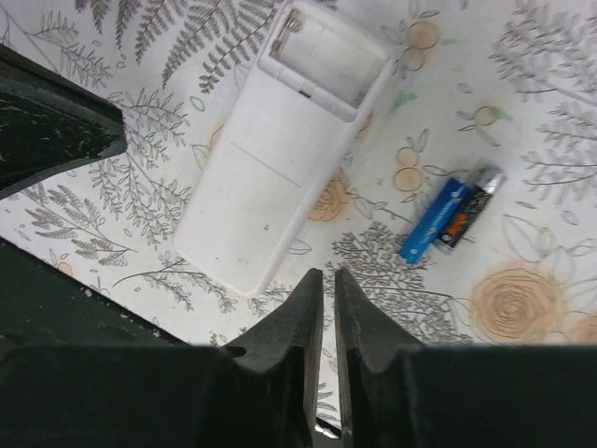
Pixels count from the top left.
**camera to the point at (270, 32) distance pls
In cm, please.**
It's 17.0 cm away.

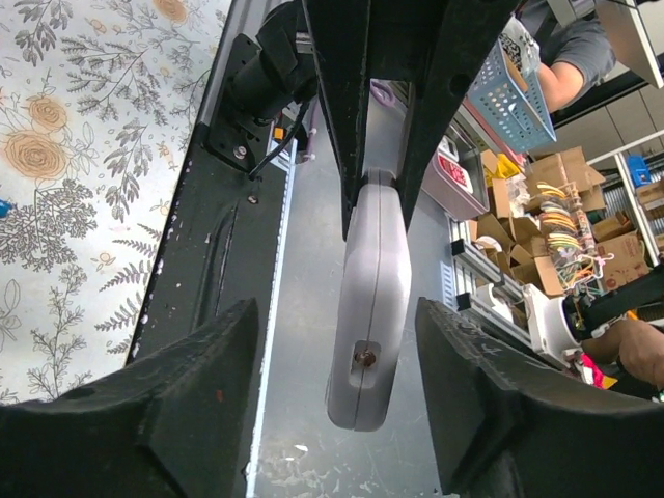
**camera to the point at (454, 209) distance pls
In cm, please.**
It's 84.5 cm away.

